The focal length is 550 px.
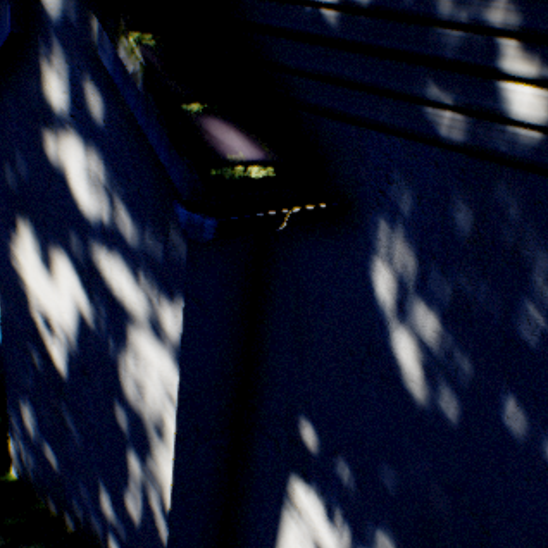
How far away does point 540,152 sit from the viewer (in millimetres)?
2264

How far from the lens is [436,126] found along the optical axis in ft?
8.43

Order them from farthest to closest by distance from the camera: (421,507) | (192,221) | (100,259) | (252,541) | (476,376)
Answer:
(252,541)
(100,259)
(421,507)
(476,376)
(192,221)

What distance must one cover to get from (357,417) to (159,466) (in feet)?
4.36

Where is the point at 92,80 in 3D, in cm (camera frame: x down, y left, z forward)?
(-101, 93, 324)

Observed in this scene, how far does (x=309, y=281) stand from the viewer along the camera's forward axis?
3265 mm

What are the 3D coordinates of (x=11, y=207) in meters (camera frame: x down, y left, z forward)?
(-0.42, 1.72, 4.13)

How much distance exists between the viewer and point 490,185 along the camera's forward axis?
244cm

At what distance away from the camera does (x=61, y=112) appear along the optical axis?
3.50m

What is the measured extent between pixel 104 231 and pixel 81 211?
0.74 ft

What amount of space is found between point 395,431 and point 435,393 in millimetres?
382

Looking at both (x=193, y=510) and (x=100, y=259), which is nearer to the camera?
(x=100, y=259)

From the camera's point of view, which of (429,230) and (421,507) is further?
(421,507)

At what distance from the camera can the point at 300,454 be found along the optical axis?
11.8 feet

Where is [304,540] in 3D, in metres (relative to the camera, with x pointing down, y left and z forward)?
(1.87, -0.23, 3.72)

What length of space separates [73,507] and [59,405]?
897 millimetres

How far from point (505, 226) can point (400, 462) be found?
4.91 ft

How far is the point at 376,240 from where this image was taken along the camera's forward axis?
9.51 feet

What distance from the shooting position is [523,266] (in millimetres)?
2389

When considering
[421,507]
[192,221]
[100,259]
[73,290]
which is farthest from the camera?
[73,290]

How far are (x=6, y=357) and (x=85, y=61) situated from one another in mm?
2566

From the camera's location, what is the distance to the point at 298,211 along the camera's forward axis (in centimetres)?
264

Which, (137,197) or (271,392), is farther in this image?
(271,392)
